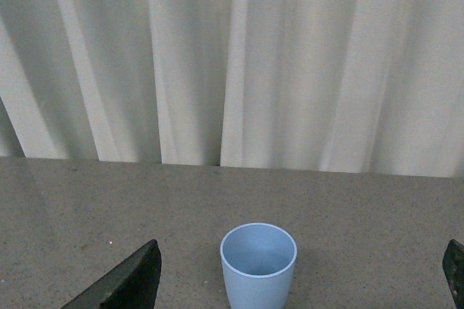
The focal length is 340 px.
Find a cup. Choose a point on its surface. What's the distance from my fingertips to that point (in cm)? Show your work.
Where the fingertips would meet: pixel (296, 252), depth ≈ 10.2 cm
Cup: pixel (259, 252), depth ≈ 39.4 cm
Forward = object depth - fingertip depth = 39.4 - 10.2 = 29.2 cm
Right of the fingertips ≈ -1.8 cm
Down from the fingertips ≈ 6.1 cm
Straight-line distance = √(forward² + right² + down²) = √(29.2² + (-1.8)² + 6.1²) = 29.9 cm
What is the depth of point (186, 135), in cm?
66.1
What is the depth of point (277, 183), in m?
0.641
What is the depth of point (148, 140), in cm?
70.7
